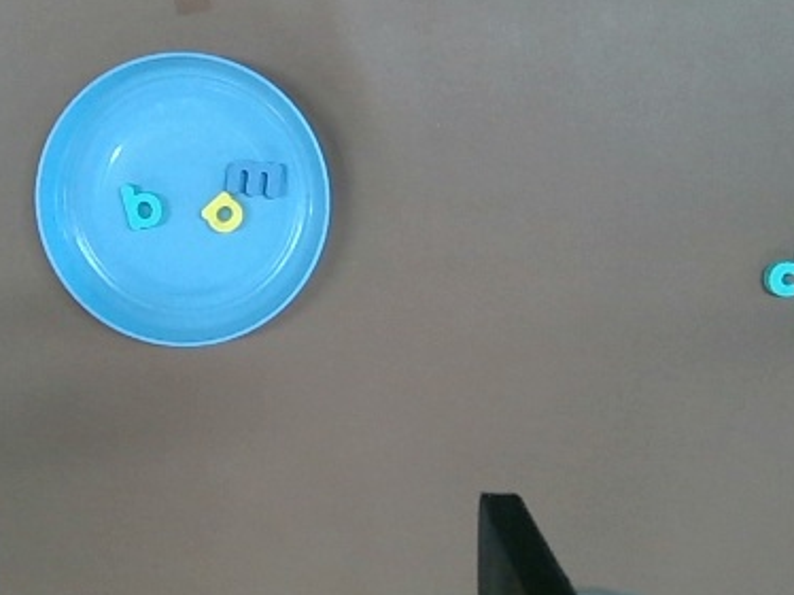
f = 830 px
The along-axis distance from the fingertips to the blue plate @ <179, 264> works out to 16 in.
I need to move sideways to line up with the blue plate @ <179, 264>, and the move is 3 in to the left.
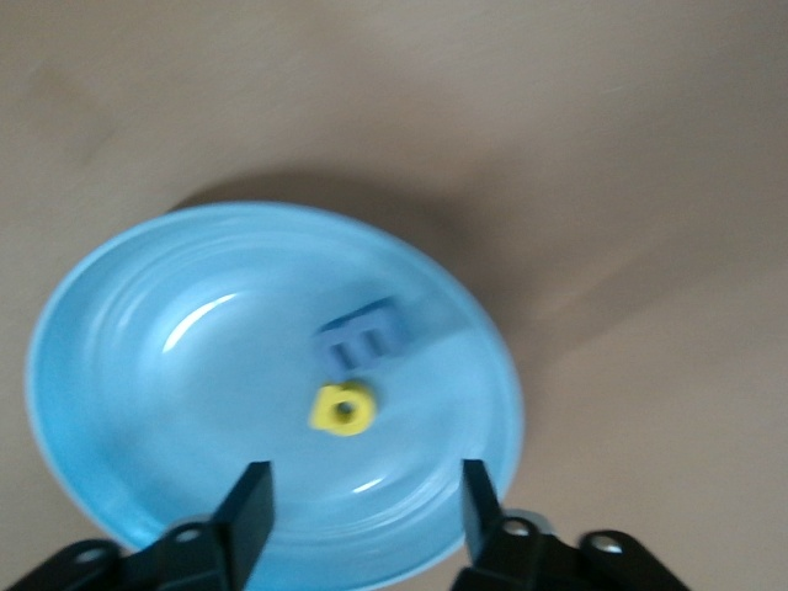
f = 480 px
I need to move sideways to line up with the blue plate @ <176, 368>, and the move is 3 in to the left.
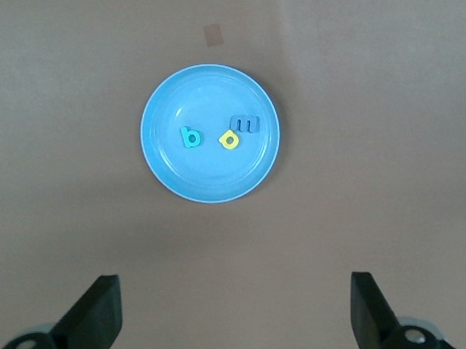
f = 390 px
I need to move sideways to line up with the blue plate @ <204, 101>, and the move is 3 in to the left.
